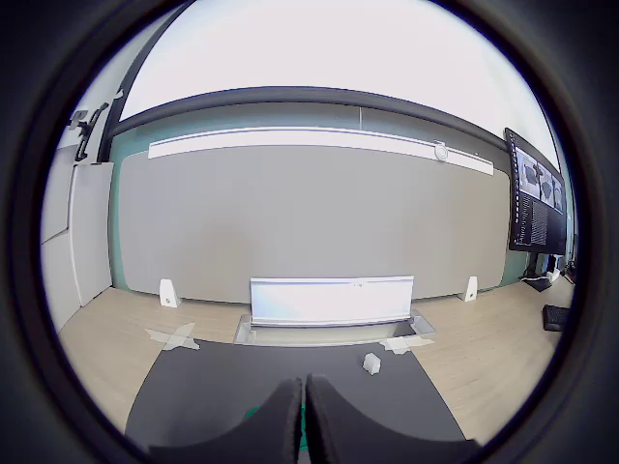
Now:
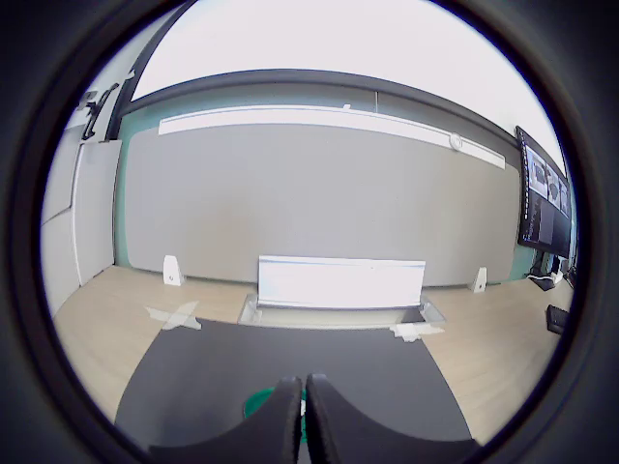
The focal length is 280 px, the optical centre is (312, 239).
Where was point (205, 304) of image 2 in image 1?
[202, 326]
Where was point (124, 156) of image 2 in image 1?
[116, 179]
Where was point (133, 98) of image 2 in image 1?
[122, 118]
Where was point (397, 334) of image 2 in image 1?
[387, 348]
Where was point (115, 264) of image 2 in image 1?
[113, 286]
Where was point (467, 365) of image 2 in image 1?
[459, 373]
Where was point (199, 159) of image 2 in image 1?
[189, 185]
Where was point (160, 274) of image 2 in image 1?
[156, 296]
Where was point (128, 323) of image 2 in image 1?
[130, 343]
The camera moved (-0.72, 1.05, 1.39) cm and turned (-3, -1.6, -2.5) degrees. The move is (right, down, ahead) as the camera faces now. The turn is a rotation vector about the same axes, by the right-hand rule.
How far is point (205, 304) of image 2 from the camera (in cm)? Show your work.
Same point in image 1: (202, 326)
Lens distortion: too large to triangulate
Depth by eye ≈ 43.2 cm
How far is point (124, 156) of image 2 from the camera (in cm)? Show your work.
Same point in image 1: (116, 179)
Lens distortion: too large to triangulate
Depth by eye ≈ 49.3 cm
